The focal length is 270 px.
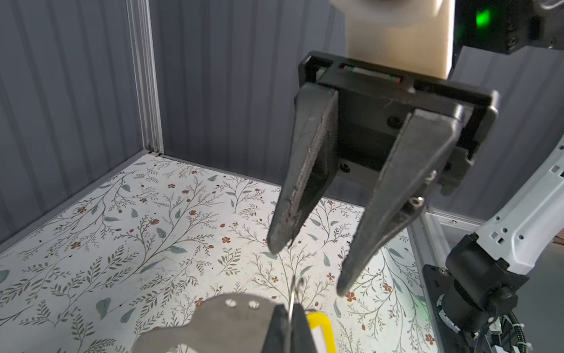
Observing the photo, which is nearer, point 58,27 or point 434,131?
point 434,131

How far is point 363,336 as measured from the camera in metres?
0.418

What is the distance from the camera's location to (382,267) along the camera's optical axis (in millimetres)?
532

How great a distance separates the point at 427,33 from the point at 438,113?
0.032 m

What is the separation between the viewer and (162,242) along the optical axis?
0.510m

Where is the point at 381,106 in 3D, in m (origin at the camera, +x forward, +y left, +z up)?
(0.127, -0.048, 0.032)

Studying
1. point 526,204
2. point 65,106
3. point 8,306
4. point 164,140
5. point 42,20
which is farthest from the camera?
point 164,140

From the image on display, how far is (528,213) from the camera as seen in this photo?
0.341 m

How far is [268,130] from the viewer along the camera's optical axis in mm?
717

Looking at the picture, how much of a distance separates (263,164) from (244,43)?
0.988 feet

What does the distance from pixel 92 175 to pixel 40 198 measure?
0.116 metres

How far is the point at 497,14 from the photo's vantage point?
0.166 meters

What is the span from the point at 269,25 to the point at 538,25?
1.713ft

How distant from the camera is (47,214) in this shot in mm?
533

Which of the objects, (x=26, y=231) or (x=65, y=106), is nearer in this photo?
(x=26, y=231)

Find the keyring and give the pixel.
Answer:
(296, 285)

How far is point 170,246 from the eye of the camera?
0.506 meters

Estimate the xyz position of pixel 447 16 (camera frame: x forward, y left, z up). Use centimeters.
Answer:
(9.6, -6.1, 5.6)
